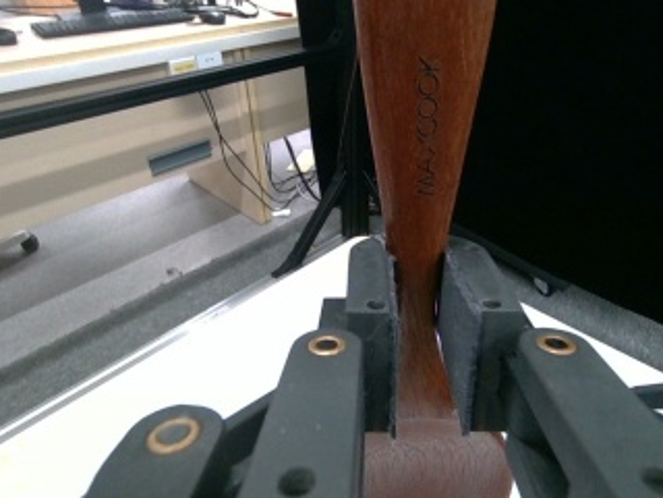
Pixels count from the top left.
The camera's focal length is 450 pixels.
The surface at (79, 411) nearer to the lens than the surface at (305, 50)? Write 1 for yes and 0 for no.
1
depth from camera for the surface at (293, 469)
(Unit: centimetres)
4.8
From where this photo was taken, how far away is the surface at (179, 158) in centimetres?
146.5
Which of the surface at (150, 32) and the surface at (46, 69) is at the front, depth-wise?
surface at (46, 69)
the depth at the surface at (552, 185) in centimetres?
114.6
